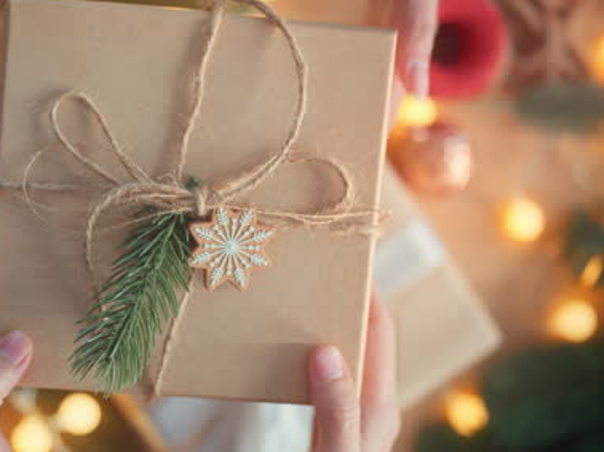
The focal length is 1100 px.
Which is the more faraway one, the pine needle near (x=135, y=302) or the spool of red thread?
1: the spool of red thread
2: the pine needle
1
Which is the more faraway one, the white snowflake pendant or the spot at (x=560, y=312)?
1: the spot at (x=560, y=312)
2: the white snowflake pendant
1
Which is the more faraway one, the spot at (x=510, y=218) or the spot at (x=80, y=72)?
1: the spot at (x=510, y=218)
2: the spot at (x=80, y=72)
1
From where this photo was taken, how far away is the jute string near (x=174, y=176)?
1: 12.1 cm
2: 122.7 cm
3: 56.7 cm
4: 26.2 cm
3
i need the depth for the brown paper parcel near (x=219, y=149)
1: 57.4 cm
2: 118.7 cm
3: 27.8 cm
1
